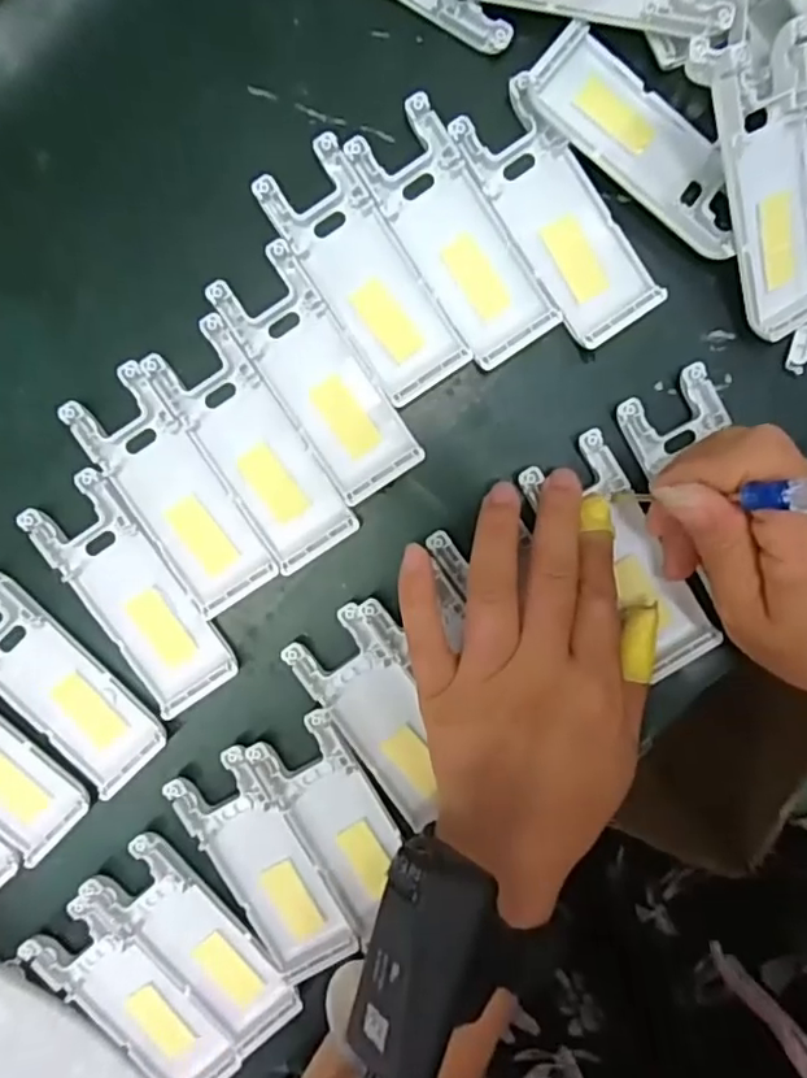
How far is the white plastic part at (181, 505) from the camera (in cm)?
30.3
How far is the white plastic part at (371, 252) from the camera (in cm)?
29.9
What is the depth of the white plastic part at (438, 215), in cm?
29.6
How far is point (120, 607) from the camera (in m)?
0.303
